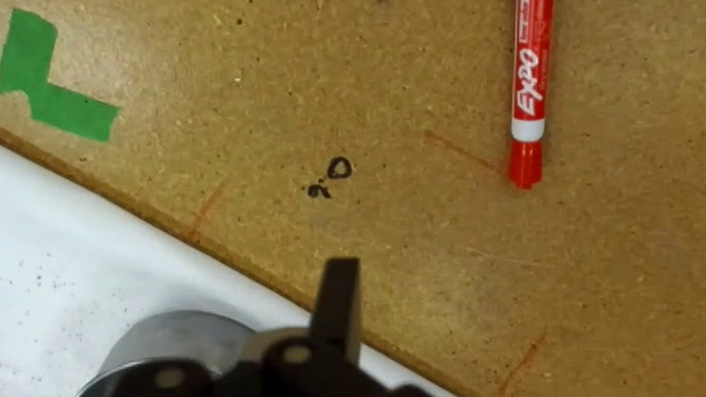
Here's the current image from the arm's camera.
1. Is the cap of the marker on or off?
The cap is on the marker.
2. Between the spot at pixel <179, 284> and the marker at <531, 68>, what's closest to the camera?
The marker at <531, 68> is closer to the camera.
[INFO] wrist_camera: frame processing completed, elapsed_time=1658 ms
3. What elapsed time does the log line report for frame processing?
1658 ms
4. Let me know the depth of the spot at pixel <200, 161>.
Maybe 39.3 centimetres.
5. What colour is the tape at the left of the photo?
The tape is green.
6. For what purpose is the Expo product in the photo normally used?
Writing on whiteboards
